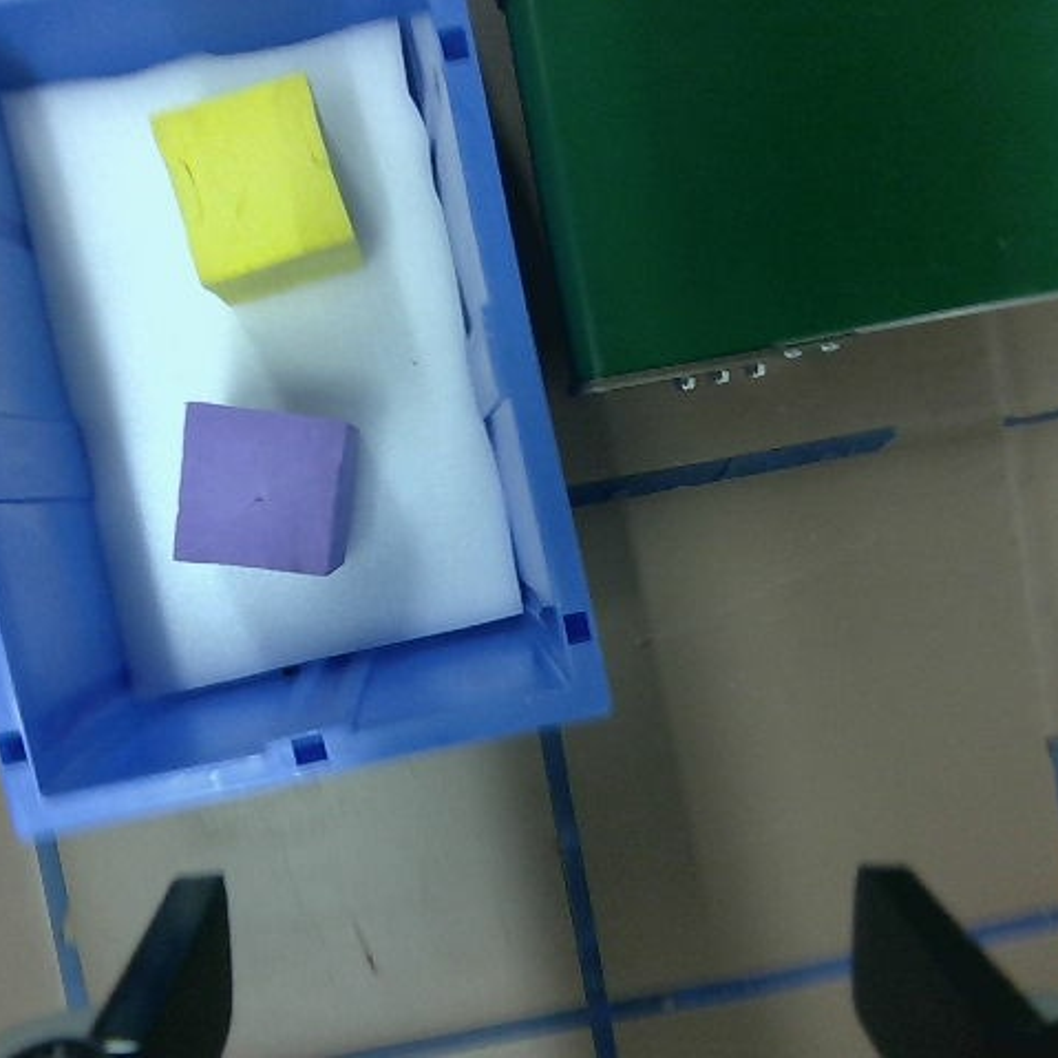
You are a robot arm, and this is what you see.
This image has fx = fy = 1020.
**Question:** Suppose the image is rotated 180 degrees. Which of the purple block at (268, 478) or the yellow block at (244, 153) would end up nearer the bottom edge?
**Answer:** the yellow block

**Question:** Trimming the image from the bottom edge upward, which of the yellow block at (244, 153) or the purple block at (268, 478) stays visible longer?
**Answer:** the yellow block

